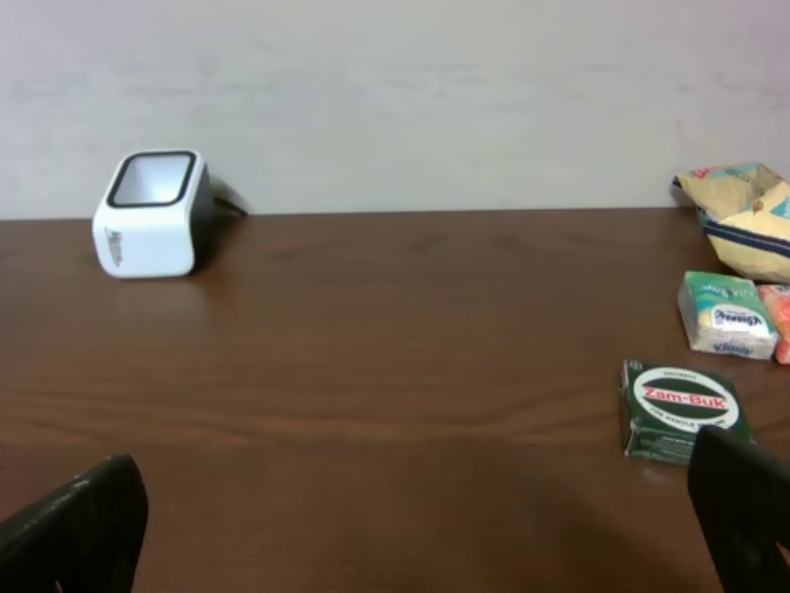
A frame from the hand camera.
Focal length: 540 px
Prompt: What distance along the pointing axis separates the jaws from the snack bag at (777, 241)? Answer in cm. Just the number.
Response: 31.4

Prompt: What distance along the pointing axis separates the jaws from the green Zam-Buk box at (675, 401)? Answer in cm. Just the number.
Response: 18.4

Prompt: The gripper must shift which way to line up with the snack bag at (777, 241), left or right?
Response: right

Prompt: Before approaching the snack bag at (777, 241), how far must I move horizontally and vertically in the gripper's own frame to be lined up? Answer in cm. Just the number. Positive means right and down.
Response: 28.4, 6.0

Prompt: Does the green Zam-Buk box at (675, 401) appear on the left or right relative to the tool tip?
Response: right

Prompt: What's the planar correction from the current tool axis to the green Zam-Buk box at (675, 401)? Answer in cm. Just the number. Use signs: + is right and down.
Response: 15.8, 11.3

